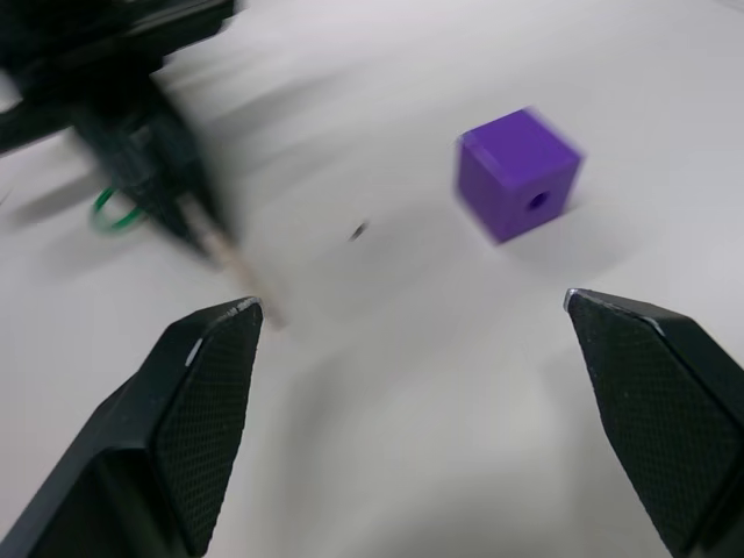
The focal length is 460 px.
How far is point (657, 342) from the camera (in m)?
0.07
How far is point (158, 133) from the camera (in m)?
0.15
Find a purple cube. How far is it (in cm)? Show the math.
Pixel: (517, 169)
Edge pixels: (464, 198), (569, 146)
Size in pixels = sqrt((569 - 464)^2 + (198 - 146)^2) = 117 px
Real size: about 3.9 cm
Distance = focal length * real size / size in pixels = 460 * 3.9 / 117 = 15.3 cm
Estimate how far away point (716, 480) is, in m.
0.06
